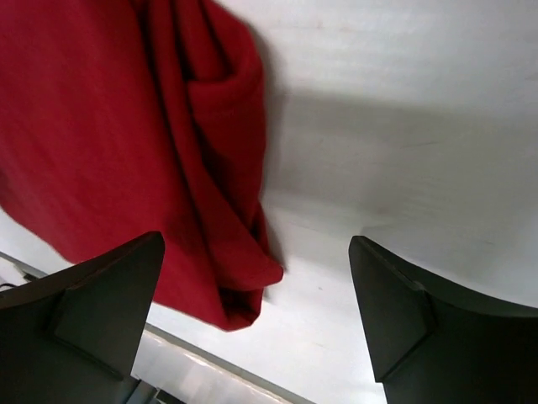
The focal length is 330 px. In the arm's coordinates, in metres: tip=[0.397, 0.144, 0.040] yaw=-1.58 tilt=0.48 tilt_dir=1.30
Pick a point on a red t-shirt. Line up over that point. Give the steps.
Red t-shirt: at (126, 126)
Going straight down, the gripper lands at: (281, 206)
Error right in the image ≈ -0.062 m
Error up in the image ≈ 0.041 m
Image right, in the arm's axes = (cos(yaw), sin(yaw)) = (cos(-1.58), sin(-1.58)) = (-0.009, -1.000)
Image up, in the arm's axes = (-sin(yaw), cos(yaw)) = (1.000, -0.009)
Move = error right · image right + error up · image up = -0.062 · (-0.009, -1.000) + 0.041 · (1.000, -0.009) = (0.042, 0.062) m
Target = tip + move = (0.397, 0.144) + (0.042, 0.062) = (0.439, 0.206) m
Length of the move = √(0.042² + 0.062²) = 0.075 m
Lined up before the move (within 0.02 m)? 0.075 ≥ 0.02, so no
